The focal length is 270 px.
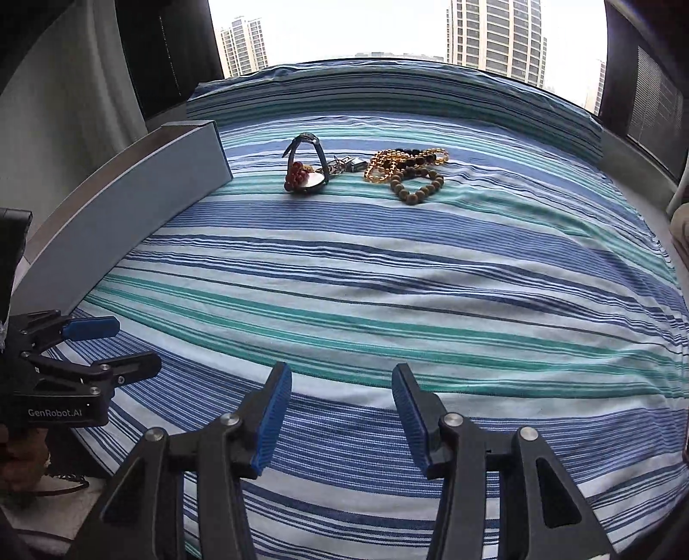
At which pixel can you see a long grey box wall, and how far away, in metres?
(128, 202), 0.235 metres

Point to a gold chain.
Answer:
(383,163)

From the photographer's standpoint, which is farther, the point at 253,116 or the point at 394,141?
the point at 253,116

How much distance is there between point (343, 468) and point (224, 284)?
0.17m

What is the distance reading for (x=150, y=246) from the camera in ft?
0.89

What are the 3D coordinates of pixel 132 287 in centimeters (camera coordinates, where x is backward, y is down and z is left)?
(-23.0, -1.2, 23.5)

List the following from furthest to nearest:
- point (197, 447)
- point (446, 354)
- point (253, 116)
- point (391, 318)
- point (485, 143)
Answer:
point (253, 116), point (485, 143), point (391, 318), point (446, 354), point (197, 447)

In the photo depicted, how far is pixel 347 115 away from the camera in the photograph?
0.48 meters

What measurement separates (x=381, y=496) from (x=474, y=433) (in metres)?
0.08

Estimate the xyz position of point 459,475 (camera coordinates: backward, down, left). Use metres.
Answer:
(-0.052, 0.046, -0.031)

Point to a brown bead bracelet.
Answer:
(416,185)

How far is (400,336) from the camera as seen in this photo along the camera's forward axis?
174 millimetres

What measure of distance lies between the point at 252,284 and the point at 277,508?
0.17 metres

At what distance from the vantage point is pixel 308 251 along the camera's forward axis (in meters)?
0.23

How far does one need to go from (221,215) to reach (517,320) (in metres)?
0.32

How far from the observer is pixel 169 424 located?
143 millimetres

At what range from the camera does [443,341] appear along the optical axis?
0.17 metres

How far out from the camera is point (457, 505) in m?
0.04

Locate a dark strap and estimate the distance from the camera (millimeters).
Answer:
[321,155], 264 millimeters

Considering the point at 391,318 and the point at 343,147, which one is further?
the point at 343,147

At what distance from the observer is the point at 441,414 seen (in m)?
0.08
